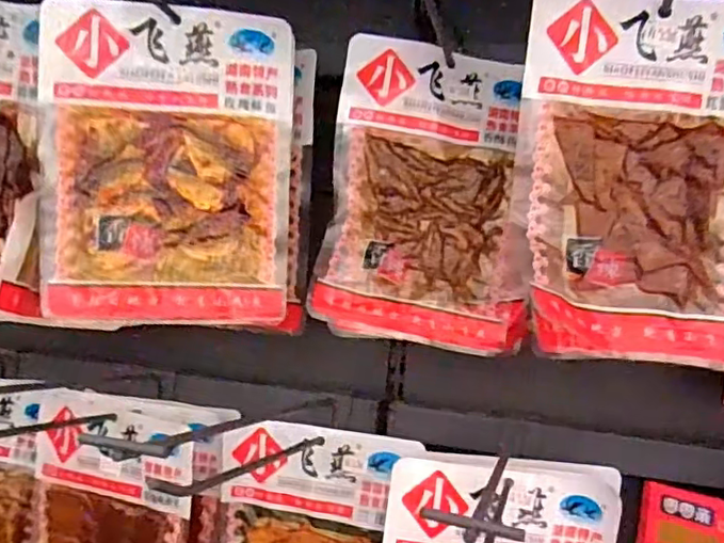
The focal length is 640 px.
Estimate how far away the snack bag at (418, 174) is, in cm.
46.9
